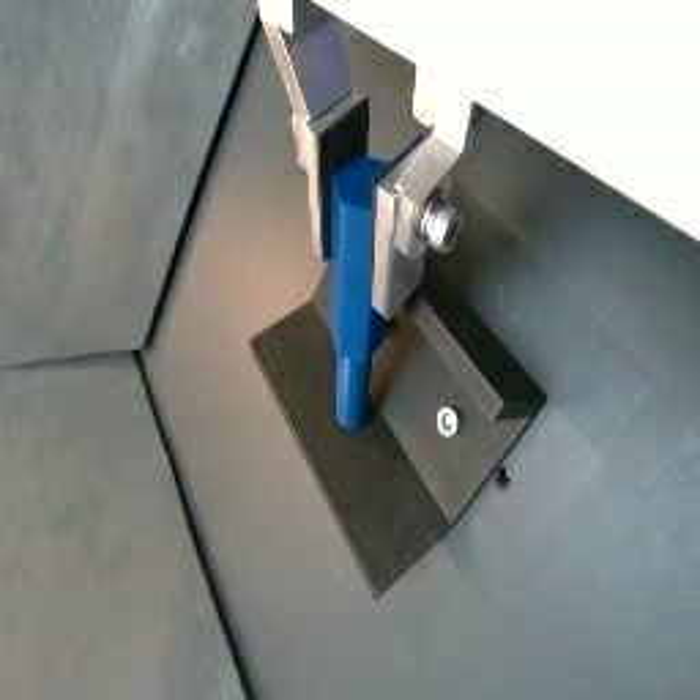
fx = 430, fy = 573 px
What is the true 3D distance from the fixture near (406, 452) to the surface at (255, 619)? Reply in plain English.
A straight line from the fixture near (406, 452) to the surface at (255, 619) would be 0.152 m long.
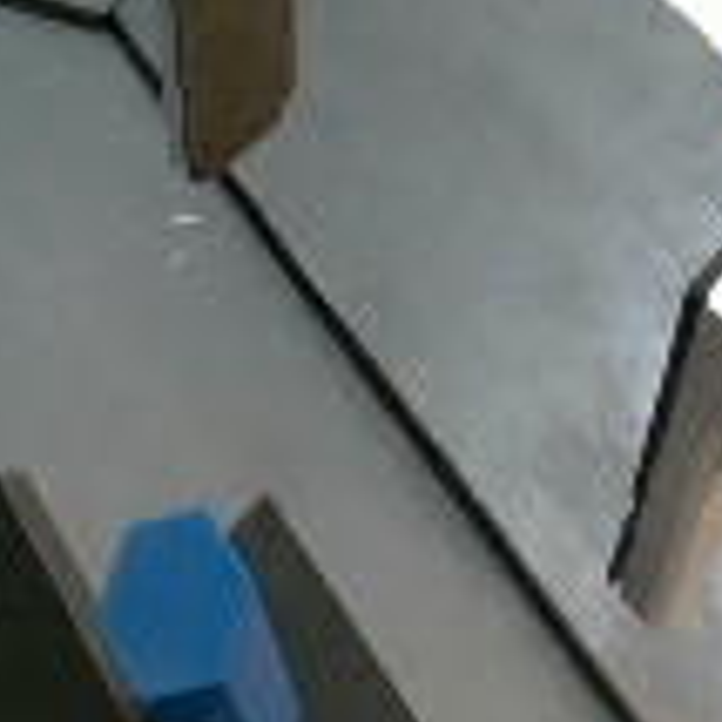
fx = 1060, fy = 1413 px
What is the true 3D distance from the surface at (448, 158) to the surface at (286, 495)? Reply in plain English.
A straight line from the surface at (448, 158) to the surface at (286, 495) would be 0.171 m long.
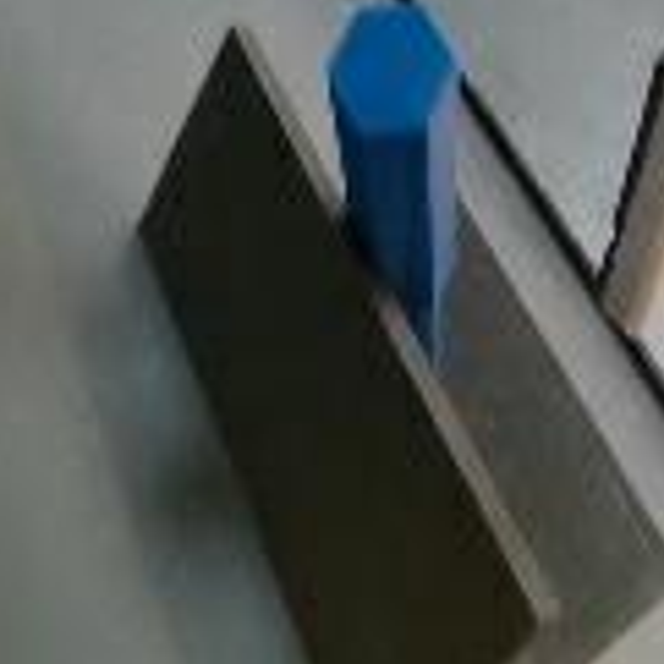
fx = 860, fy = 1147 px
What is the true 3D distance from the surface at (392, 244) to the dark fixture near (364, 507)? Reply in plain English.
A straight line from the surface at (392, 244) to the dark fixture near (364, 507) would be 0.038 m long.
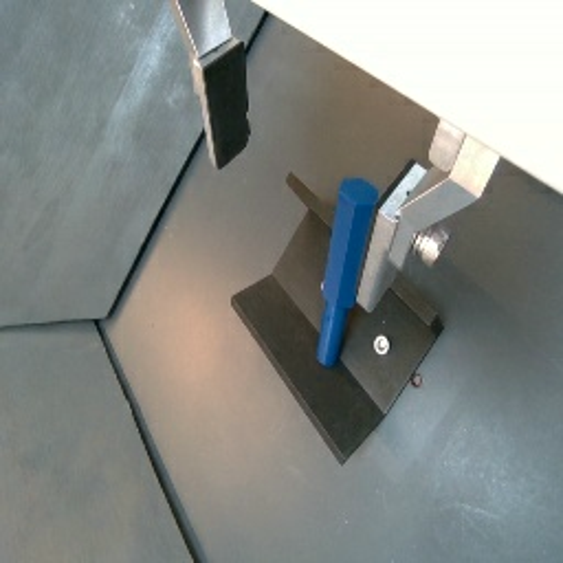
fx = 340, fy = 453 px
What is the true 3D distance from the fixture near (330, 377) to the surface at (313, 155)? Reply in plain English.
A straight line from the fixture near (330, 377) to the surface at (313, 155) would be 0.142 m long.
